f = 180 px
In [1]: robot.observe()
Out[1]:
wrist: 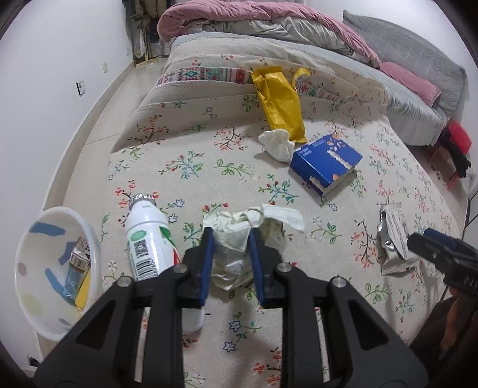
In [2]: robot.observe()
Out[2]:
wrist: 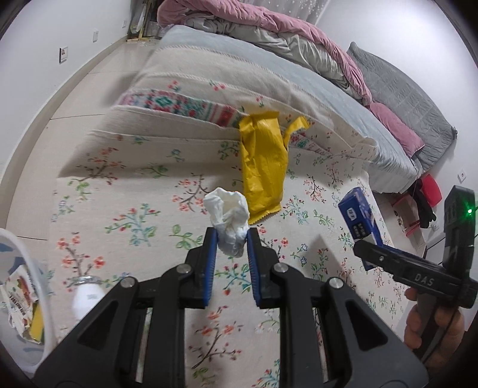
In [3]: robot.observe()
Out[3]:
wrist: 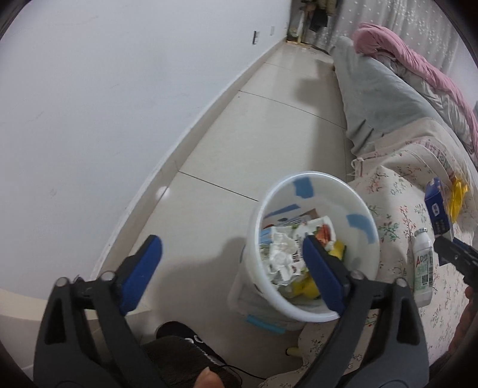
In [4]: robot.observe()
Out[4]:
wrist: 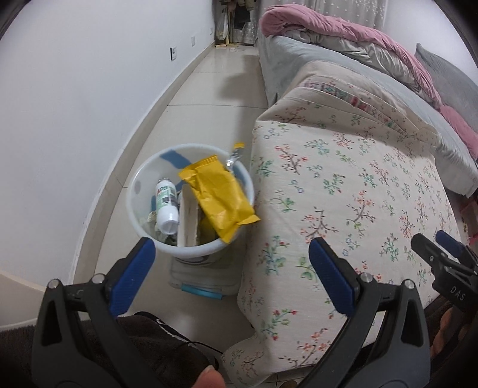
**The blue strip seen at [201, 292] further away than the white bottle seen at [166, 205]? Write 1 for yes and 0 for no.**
1

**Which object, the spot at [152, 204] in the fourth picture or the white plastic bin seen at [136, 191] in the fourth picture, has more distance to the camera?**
the spot at [152, 204] in the fourth picture

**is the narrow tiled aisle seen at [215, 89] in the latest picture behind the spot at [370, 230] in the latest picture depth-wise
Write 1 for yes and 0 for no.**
1

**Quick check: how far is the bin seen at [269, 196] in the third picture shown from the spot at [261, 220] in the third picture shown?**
about 29mm

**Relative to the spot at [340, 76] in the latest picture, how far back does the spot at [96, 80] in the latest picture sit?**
about 96mm

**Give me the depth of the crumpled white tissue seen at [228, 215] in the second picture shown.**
about 116mm

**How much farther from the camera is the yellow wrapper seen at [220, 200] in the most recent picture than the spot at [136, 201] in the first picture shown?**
88mm

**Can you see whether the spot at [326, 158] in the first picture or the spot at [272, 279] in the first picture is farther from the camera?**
the spot at [326, 158] in the first picture

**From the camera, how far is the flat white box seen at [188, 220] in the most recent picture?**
about 235mm

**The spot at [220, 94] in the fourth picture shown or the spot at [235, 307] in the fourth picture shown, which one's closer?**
the spot at [235, 307] in the fourth picture shown

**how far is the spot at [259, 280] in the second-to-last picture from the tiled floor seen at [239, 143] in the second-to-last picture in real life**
about 561mm

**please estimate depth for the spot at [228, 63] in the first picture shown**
about 207mm

